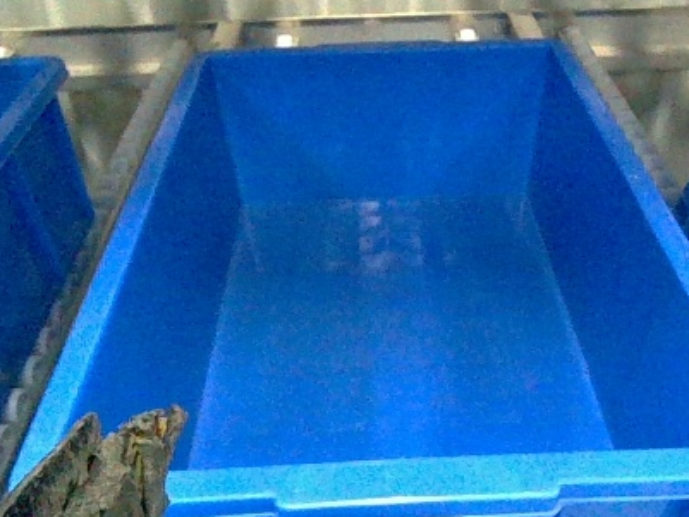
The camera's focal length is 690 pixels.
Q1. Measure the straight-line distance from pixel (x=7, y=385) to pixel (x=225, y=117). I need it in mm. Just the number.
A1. 330

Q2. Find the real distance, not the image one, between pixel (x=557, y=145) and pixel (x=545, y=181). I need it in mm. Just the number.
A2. 48

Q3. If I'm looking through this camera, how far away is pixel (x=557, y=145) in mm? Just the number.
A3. 646

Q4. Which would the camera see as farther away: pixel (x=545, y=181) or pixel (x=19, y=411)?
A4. pixel (x=545, y=181)

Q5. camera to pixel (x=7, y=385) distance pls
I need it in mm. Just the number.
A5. 551

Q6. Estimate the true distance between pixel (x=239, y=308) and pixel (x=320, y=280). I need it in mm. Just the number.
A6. 82

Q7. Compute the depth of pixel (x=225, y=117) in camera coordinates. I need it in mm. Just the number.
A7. 722

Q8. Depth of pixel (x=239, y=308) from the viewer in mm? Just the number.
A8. 651

